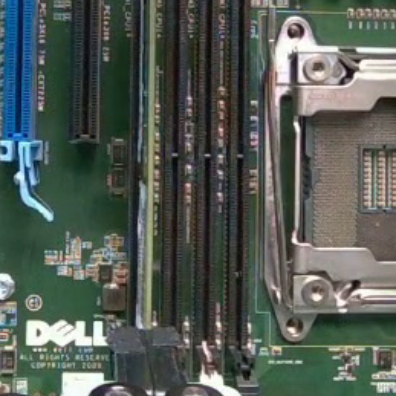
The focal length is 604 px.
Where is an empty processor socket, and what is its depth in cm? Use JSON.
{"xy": [387, 174], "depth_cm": 19.3}
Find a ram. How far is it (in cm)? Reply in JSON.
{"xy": [149, 100], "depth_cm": 18.5}
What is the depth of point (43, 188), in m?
0.193
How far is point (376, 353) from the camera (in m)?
0.193
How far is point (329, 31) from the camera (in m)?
0.196
